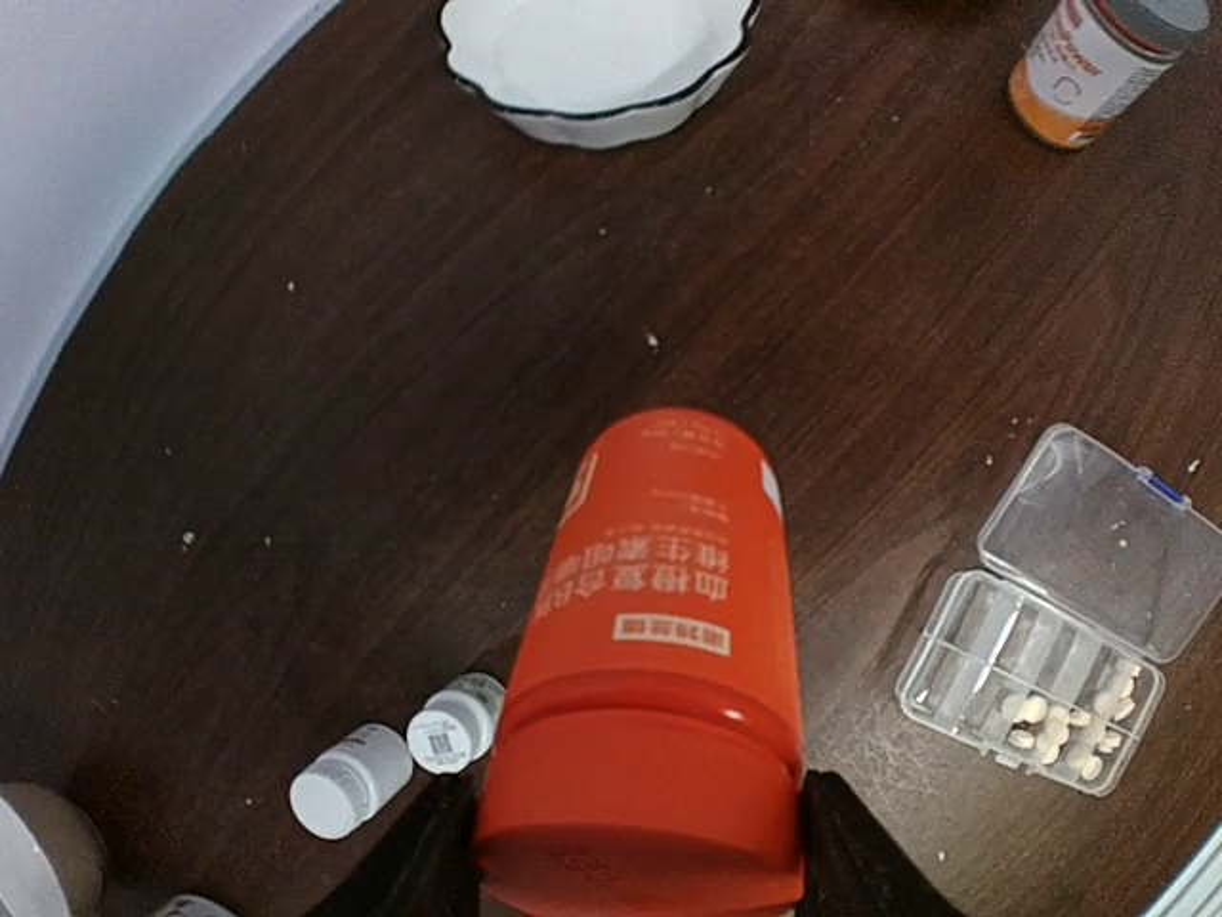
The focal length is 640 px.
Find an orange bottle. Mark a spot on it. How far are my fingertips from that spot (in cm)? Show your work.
Where the fingertips would meet: at (636, 811), depth ≈ 9.3 cm
Orange bottle: at (646, 772), depth ≈ 7.4 cm
Ahead = object depth − fingertip depth = 7.4 − 9.3 = -1.9 cm
Right of the fingertips ≈ 0.1 cm
Down from the fingertips ≈ -1.6 cm
Distance = √(ahead² + right² + down²) = √((-1.9)² + 0.1² + (-1.6)²) = 2.5 cm
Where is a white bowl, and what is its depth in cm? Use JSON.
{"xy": [596, 75], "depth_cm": 25.6}
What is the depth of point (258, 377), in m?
0.276
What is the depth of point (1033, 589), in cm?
22.9
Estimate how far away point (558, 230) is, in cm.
26.4
